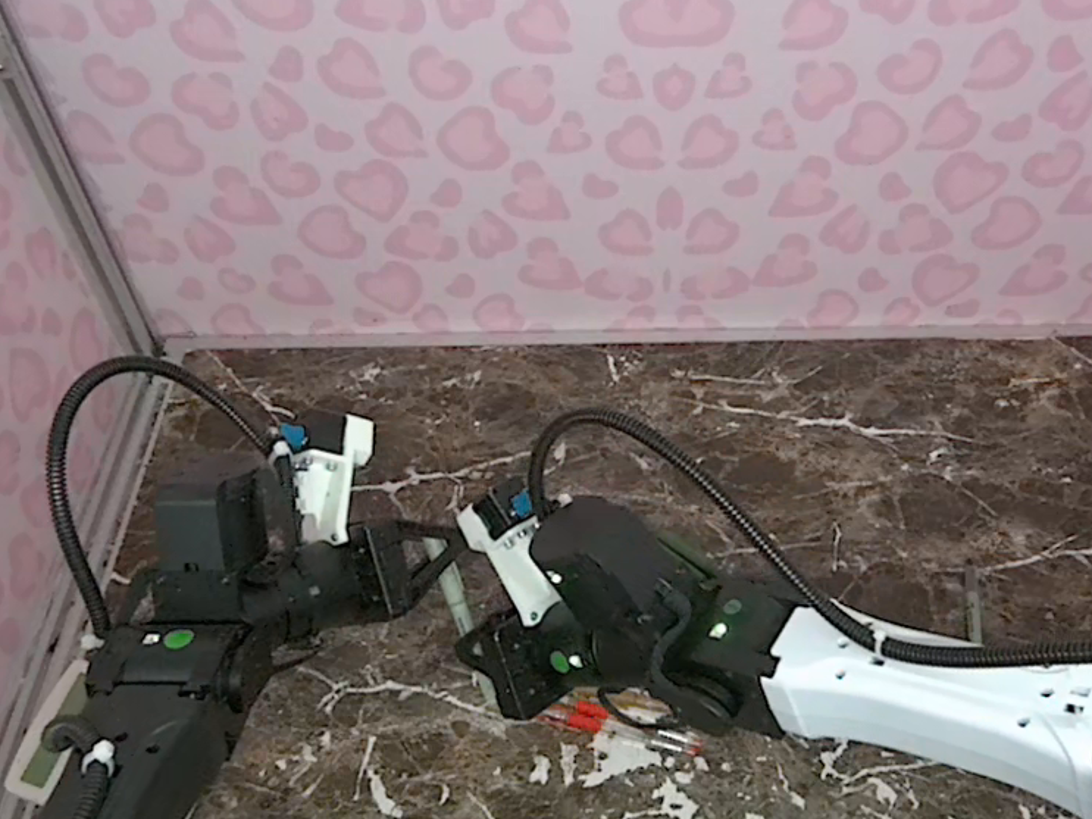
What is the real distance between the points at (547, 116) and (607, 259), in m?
0.18
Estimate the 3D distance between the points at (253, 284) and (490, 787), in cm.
62.2
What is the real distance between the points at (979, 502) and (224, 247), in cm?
82.8
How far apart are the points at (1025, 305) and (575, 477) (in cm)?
56.1
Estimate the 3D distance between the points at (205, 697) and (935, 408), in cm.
83.1
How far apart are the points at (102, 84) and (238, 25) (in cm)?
15.1
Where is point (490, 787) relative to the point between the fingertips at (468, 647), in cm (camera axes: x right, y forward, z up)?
0.5, 9.7, -13.4
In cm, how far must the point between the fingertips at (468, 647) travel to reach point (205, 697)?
26.6
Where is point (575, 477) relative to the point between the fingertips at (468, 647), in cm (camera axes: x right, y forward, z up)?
6.9, 30.0, 11.3
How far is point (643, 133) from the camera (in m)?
1.08
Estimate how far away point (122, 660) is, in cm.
58.6
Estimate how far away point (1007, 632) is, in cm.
99.7
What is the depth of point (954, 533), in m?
1.07
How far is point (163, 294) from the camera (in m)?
1.22
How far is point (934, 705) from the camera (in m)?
0.53
